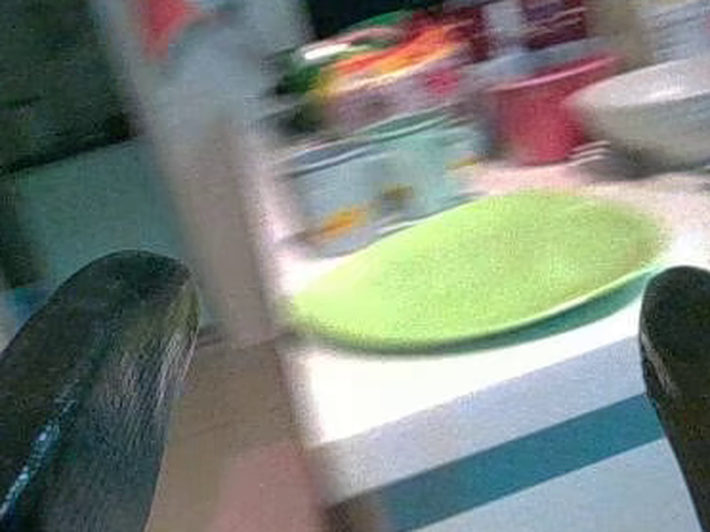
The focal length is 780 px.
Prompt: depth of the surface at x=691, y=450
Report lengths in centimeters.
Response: 9.0

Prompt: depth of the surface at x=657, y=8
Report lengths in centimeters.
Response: 68.2

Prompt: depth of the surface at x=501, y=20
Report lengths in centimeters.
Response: 75.8

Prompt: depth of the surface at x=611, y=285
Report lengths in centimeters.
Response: 38.8

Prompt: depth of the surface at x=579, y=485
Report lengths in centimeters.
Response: 40.5

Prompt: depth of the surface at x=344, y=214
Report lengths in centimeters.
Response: 59.5

